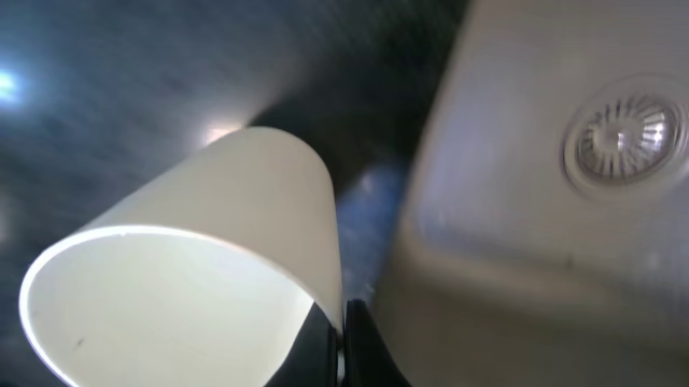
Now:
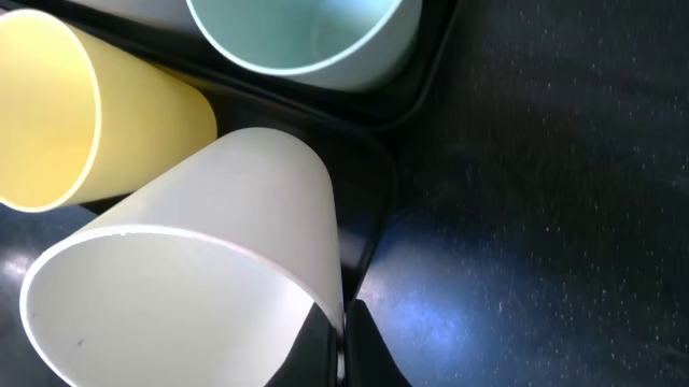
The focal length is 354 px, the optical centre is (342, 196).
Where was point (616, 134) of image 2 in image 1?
out of view
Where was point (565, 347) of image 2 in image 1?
out of view
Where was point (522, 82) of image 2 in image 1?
out of view
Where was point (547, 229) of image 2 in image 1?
out of view
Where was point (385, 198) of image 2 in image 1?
out of view
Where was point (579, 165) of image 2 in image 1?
out of view
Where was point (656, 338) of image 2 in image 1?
out of view
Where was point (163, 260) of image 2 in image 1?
moved
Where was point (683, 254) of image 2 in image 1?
out of view
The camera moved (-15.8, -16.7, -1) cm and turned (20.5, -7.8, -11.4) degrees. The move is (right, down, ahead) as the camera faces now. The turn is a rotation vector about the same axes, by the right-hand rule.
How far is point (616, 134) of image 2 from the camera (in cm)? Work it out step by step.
Match in image 1: out of view, so can't triangulate
Depth ≈ 14.9 cm
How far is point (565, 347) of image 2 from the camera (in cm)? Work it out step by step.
Match in image 1: out of view, so can't triangulate
Depth ≈ 16.3 cm
